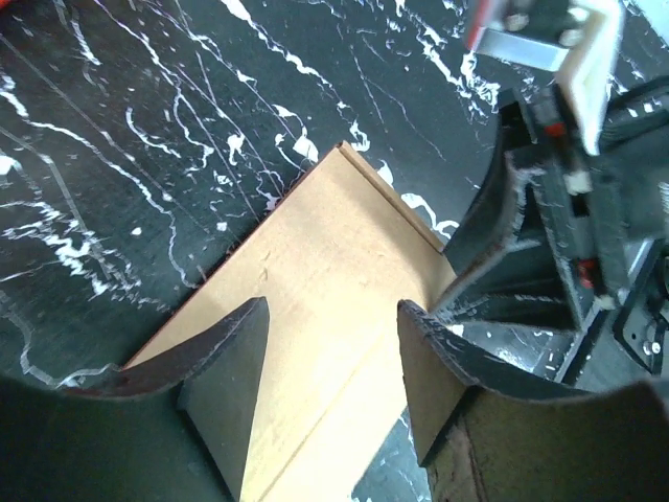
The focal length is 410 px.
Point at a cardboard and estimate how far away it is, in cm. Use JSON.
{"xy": [342, 250], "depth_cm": 22.6}
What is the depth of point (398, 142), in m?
0.312
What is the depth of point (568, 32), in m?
0.140
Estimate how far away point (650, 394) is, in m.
0.036
